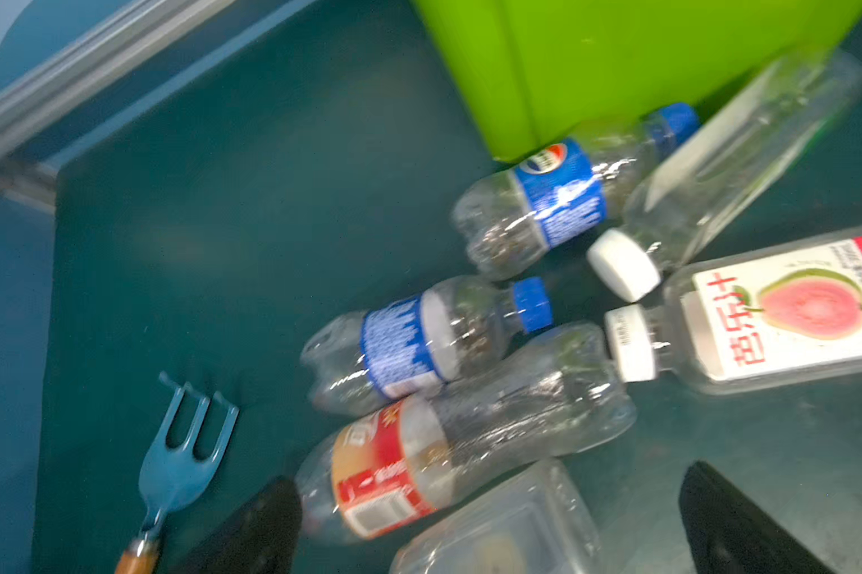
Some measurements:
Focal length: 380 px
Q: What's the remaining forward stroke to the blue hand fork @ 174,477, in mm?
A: 131mm
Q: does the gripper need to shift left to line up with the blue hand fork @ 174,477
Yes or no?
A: yes
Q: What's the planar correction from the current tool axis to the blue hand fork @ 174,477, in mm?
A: 234mm left, 175mm down
